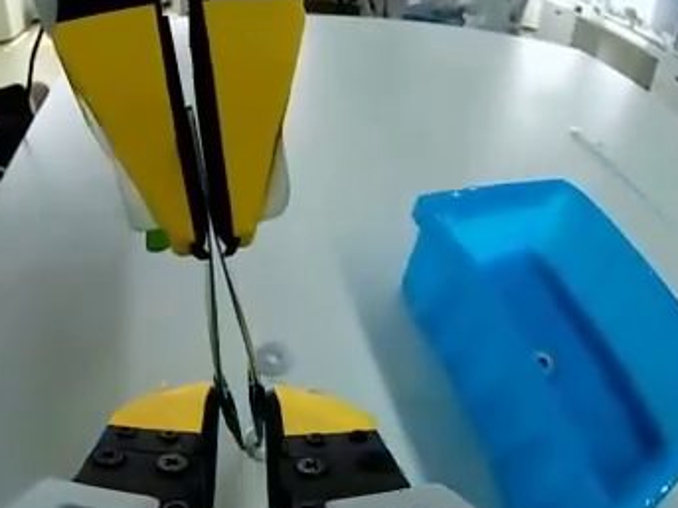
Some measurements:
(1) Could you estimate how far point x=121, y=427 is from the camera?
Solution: Around 7.6 cm
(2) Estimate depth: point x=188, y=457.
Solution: Around 7.2 cm
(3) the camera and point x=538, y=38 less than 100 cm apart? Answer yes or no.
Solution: No
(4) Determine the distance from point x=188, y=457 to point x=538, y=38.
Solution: Around 341.6 cm
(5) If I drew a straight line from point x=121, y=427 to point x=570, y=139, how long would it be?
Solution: Around 47.8 cm
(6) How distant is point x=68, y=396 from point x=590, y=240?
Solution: Around 27.3 cm
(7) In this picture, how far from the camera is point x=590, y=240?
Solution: Around 21.3 cm
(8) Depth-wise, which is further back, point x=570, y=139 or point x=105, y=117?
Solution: Point x=570, y=139
